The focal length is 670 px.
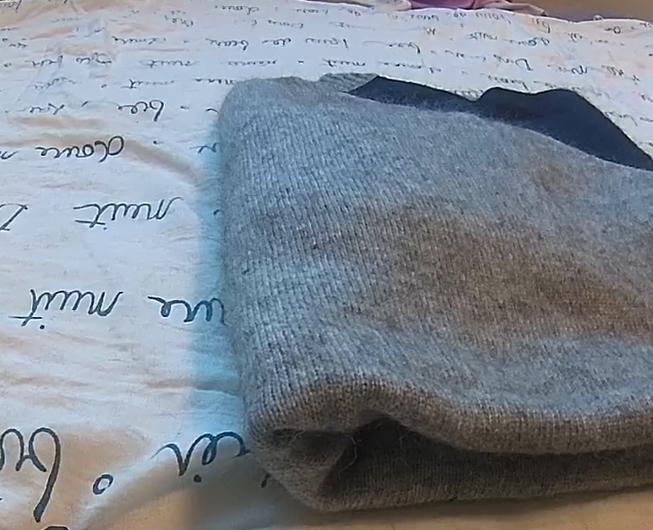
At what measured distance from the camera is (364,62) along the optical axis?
498mm

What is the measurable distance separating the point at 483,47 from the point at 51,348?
51.3 cm

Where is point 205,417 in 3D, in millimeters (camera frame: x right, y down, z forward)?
(-30, 37, 161)

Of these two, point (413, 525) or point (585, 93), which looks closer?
point (413, 525)

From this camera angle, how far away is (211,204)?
263 mm

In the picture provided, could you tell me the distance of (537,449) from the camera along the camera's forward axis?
0.139 metres

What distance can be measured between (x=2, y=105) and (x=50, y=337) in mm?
258

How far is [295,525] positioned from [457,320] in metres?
0.064

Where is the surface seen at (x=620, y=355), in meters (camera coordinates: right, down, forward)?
(0.077, 0.021, 0.163)

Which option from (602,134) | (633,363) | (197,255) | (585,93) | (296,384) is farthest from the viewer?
(585,93)

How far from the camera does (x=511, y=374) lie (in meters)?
0.151

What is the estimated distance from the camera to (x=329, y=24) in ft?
1.990

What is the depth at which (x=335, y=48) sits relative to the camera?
1.735 feet

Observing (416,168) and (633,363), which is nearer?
(633,363)

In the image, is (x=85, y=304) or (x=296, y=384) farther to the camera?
(x=85, y=304)

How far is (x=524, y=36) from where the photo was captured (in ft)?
2.081

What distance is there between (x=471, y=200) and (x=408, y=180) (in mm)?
20

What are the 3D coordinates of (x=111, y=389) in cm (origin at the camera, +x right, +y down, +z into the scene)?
(-5.7, 3.2, 16.8)

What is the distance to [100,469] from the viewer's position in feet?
0.477

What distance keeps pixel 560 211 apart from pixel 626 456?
8.6 cm

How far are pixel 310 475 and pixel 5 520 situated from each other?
0.070m

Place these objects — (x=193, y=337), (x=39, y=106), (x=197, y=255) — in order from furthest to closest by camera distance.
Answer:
(x=39, y=106), (x=197, y=255), (x=193, y=337)

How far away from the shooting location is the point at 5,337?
0.603 feet
